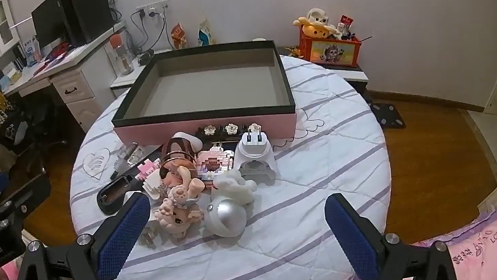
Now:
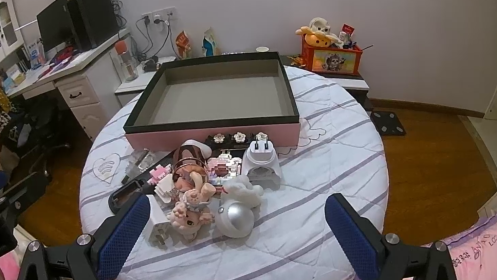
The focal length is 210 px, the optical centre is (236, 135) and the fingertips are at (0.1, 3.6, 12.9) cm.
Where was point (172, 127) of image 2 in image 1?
[162, 119]
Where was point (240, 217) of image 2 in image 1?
[231, 216]
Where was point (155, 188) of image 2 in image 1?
[143, 184]
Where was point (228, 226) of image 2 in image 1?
[217, 225]
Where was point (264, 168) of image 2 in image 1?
[258, 162]
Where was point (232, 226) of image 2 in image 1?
[222, 225]
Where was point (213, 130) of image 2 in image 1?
[203, 122]
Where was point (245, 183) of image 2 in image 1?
[237, 178]
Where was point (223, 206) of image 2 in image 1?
[212, 203]
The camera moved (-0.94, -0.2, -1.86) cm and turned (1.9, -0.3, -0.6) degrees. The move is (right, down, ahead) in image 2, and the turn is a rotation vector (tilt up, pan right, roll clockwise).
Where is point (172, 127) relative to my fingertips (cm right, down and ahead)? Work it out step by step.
Match in image 1: (162, 119)
Lens distortion: small
Corrected for the turn = (162, 119) rotated by (-1.9, 0.3, 0.6) degrees = (164, 125)
Shift in x = 164 − 172 = -8 px, too small to triangulate
Depth ≈ 30.4 cm
Right of the camera ≈ -9.5 cm
Down from the camera ≈ -1.3 cm
From the fingertips = (right, down, depth) − fingertips = (-9.5, -1.3, 30.4) − (0.1, 3.6, 12.9) = (-9.6, -4.9, 17.5) cm
Would closing now pinch that exact spot? no
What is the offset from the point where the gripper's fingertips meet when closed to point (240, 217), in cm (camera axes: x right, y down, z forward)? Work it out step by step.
Match in image 1: (231, 216)
Lens distortion: small
Corrected for the turn = (231, 216) rotated by (-1.9, 0.3, 0.6) degrees = (231, 224)
Shift in x = 231 − 240 = -9 px, too small to triangulate
Depth ≈ 21.3 cm
Right of the camera ≈ 0.4 cm
Down from the camera ≈ 8.8 cm
From the fingertips = (right, down, depth) − fingertips = (0.4, 8.8, 21.3) − (0.1, 3.6, 12.9) = (0.3, 5.2, 8.4) cm
Would closing now pinch that exact spot? no
